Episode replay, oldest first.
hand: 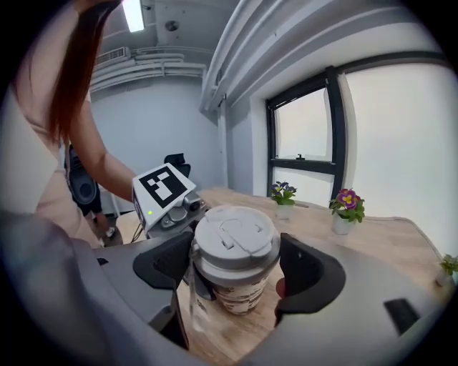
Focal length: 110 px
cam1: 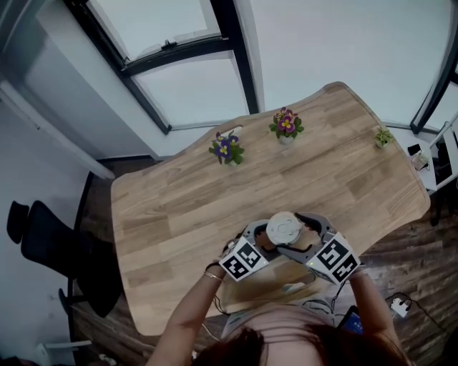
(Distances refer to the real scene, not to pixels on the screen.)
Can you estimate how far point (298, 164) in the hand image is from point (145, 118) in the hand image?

2.62 m

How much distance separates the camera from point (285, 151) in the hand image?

1.27 m

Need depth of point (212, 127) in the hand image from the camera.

2.06 m

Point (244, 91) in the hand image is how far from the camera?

1.28 m

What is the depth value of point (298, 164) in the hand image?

1.09 m

